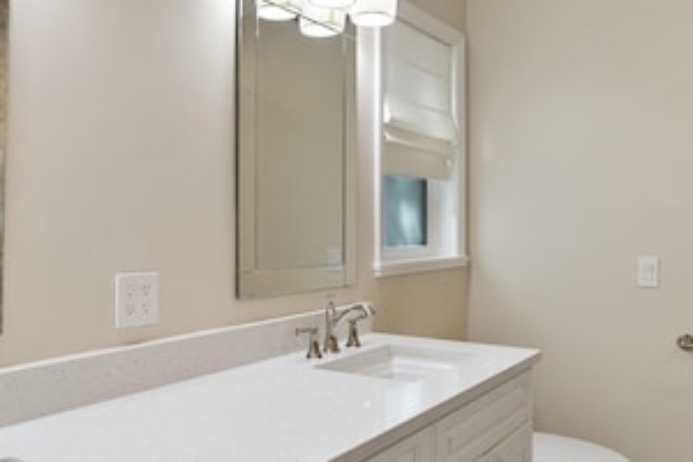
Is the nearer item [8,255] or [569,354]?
[8,255]

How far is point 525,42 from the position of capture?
3001 millimetres

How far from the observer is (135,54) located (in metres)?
1.53

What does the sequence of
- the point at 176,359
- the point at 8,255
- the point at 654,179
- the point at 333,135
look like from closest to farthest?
1. the point at 8,255
2. the point at 176,359
3. the point at 333,135
4. the point at 654,179

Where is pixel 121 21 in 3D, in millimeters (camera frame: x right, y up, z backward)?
(-497, 460, -1494)

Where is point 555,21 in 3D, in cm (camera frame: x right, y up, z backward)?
(85, 87, -294)

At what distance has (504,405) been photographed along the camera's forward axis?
1.85 m

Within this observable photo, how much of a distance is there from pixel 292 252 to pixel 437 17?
4.50 feet

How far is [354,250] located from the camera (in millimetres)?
2312

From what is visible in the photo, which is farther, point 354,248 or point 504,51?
point 504,51

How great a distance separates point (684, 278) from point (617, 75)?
2.68ft

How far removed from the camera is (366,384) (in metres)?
1.62

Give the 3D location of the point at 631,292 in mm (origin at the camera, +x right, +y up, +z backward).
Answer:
(1086, -231, -2801)

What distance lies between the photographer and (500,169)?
3.06 metres

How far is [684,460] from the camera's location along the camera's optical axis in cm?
271

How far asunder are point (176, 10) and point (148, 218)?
0.50m

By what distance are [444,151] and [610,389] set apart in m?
1.13

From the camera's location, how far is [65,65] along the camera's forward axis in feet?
4.52

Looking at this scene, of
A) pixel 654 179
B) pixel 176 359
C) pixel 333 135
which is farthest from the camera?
pixel 654 179

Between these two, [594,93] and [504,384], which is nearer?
[504,384]

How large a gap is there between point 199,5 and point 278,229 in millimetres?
637

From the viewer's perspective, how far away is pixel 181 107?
1651 mm

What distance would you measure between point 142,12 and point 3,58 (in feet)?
1.23
